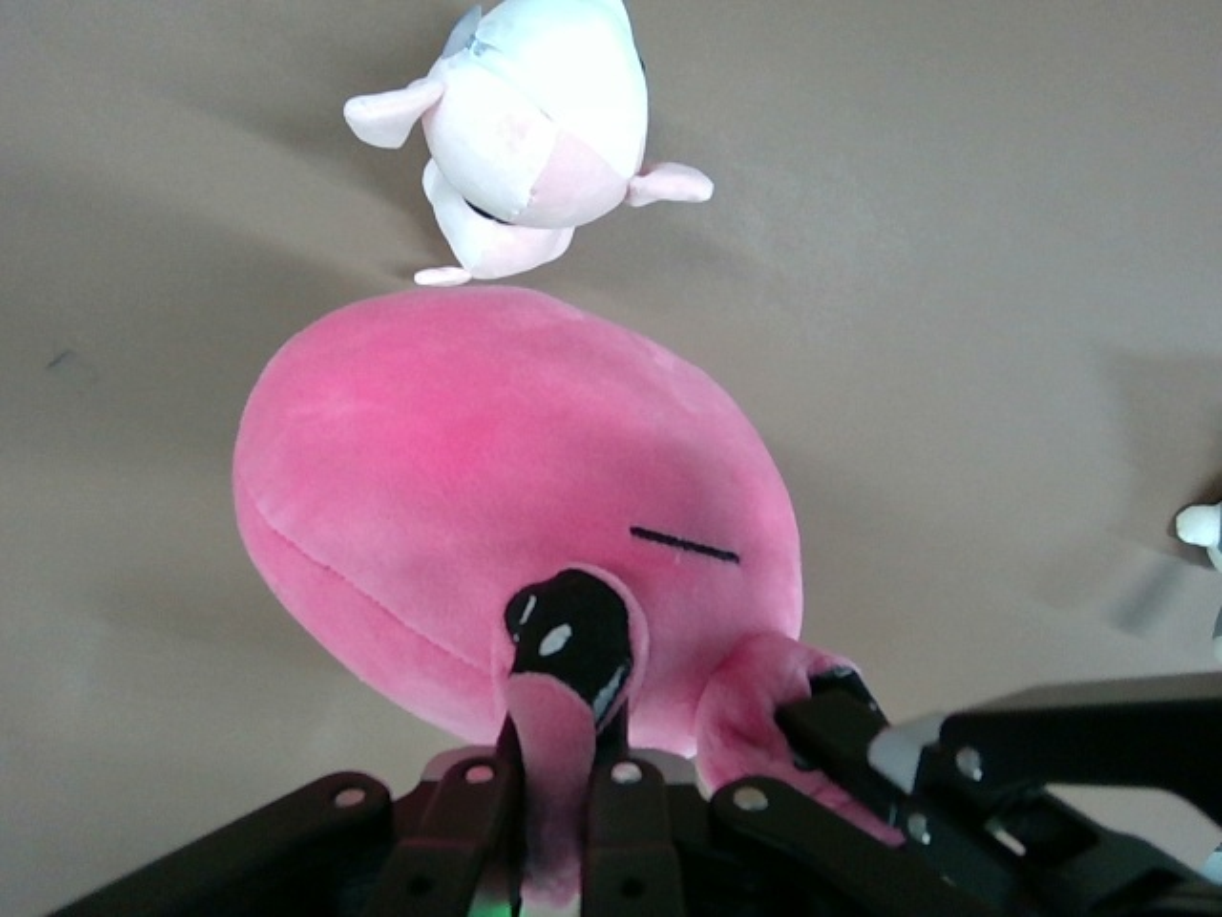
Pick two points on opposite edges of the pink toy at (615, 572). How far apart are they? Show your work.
True span ≈ 12.0 cm
Edge pixels: (348, 666), (790, 512)
Span in pixels = √((790 - 348)² + (666 - 512)²) = 468 px
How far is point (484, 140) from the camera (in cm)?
31.8
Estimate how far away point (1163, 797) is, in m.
0.806
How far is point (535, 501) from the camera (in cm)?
16.6
